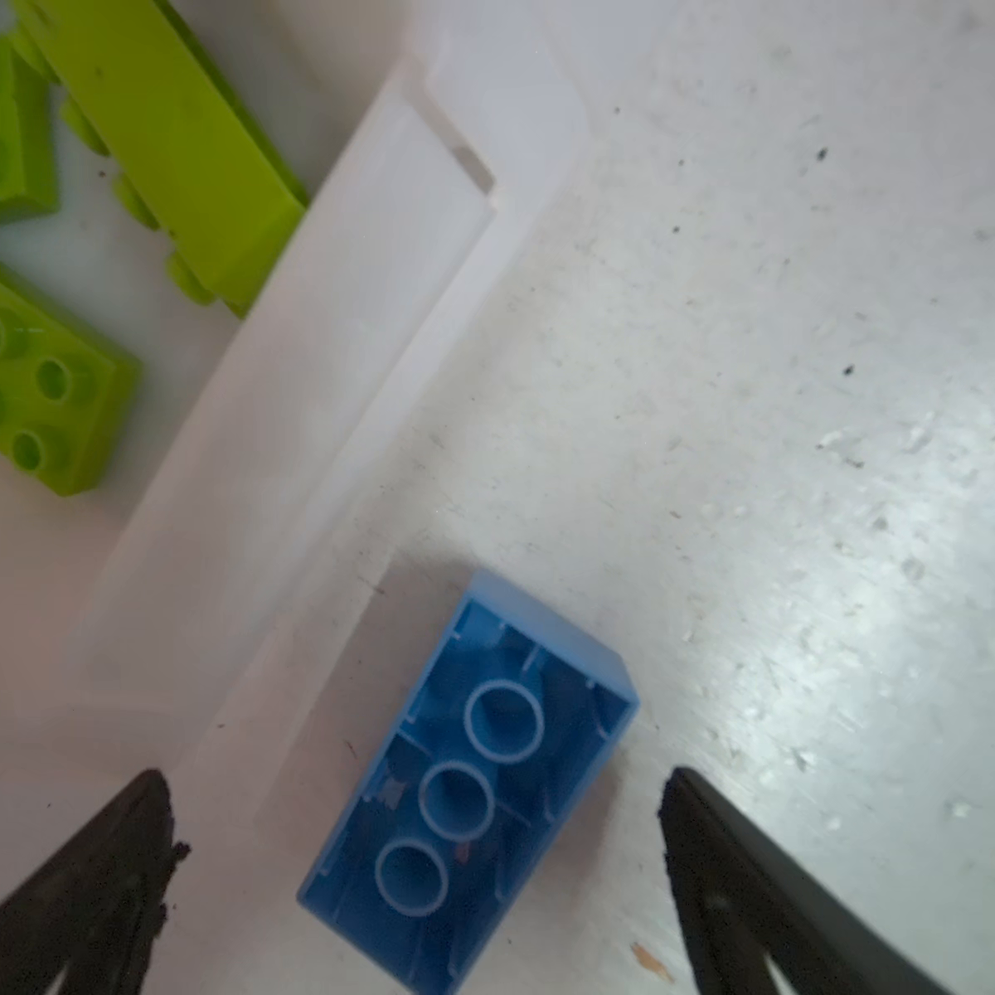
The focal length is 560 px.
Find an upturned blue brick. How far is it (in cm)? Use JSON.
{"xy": [478, 759], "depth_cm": 9.6}
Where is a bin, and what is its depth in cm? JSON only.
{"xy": [332, 346], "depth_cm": 7.8}
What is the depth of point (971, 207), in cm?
9.3
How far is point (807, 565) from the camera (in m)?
0.10
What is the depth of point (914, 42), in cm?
9.3
